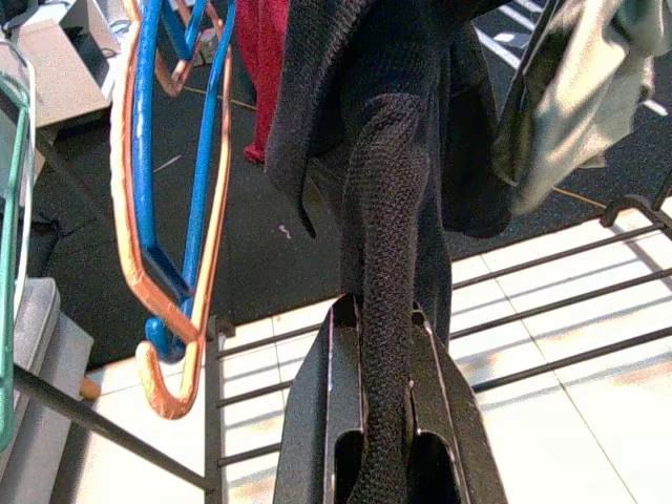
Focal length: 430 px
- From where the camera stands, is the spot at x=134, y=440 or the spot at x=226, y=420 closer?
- the spot at x=134, y=440
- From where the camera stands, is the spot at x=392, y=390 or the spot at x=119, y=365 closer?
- the spot at x=392, y=390
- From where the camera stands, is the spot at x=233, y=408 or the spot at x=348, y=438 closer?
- the spot at x=348, y=438
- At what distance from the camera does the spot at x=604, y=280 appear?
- 93.6 cm
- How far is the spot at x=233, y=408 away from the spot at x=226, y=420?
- 2.6 cm
